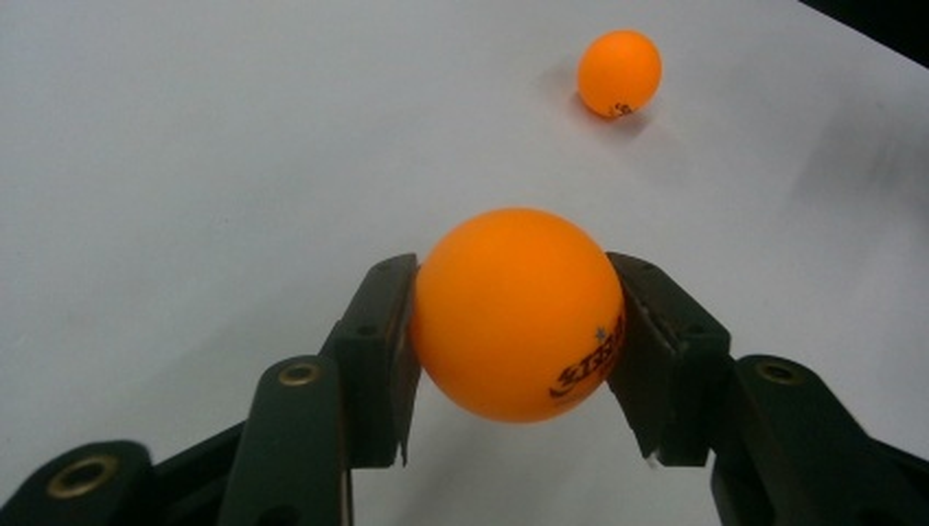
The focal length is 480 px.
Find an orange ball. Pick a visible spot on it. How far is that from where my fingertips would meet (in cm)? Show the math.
Where the fingertips would meet: at (508, 290), depth ≈ 11.2 cm
Orange ball: at (518, 294), depth ≈ 6.6 cm
Ahead = object depth - fingertip depth = 6.6 - 11.2 = -4.6 cm
Right of the fingertips ≈ -0.3 cm
Down from the fingertips ≈ -0.2 cm
Straight-line distance = √(ahead² + right² + down²) = √((-4.6)² + (-0.3)² + (-0.2)²) = 4.6 cm
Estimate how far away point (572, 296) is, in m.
0.067
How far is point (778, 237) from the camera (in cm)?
22.2
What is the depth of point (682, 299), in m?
0.070
